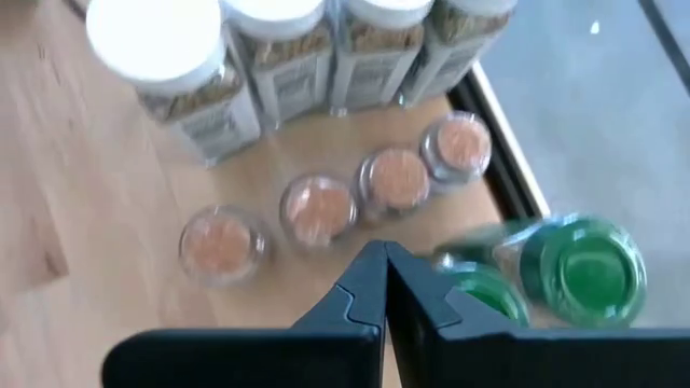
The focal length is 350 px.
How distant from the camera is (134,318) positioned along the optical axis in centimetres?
24.1

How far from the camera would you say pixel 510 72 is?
1260 millimetres

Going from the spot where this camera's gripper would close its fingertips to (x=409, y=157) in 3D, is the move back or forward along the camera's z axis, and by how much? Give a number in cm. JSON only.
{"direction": "forward", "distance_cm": 7.0}

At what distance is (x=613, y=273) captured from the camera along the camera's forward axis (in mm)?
129

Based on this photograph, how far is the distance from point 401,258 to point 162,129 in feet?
0.65

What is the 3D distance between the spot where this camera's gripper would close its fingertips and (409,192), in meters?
0.07

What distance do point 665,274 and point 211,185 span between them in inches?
62.31

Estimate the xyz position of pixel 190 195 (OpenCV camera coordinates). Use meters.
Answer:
(-0.100, 0.000, 0.217)

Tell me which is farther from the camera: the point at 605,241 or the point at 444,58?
the point at 444,58

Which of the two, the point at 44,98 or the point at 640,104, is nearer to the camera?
the point at 44,98

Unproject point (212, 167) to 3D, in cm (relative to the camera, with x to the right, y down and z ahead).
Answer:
(-8.8, -1.7, 22.2)

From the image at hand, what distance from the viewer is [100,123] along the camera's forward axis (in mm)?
261

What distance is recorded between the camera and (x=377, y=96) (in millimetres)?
219

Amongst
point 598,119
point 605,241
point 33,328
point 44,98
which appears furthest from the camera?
point 598,119

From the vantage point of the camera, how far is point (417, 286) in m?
0.07

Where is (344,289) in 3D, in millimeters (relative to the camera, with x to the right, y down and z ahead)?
(-1, 19, 72)

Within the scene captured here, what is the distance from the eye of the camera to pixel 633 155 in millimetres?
1282

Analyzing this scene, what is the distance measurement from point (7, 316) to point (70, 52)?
195 millimetres

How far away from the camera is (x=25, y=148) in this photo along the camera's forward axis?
0.823 feet

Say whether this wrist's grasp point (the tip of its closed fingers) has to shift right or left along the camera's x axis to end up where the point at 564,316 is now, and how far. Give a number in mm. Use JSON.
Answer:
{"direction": "right", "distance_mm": 66}

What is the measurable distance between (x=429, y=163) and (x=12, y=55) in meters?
0.32

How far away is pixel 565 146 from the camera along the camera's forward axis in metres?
1.24

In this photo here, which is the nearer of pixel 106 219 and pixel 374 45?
pixel 374 45

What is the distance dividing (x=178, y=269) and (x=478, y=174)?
0.700 ft

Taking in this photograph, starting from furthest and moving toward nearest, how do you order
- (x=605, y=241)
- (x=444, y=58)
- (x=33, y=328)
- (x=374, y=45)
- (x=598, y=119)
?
(x=598, y=119) → (x=33, y=328) → (x=444, y=58) → (x=374, y=45) → (x=605, y=241)

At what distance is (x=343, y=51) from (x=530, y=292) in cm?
13.2

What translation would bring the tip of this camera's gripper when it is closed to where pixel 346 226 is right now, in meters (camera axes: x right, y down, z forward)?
(-0.012, -0.003, 0.059)
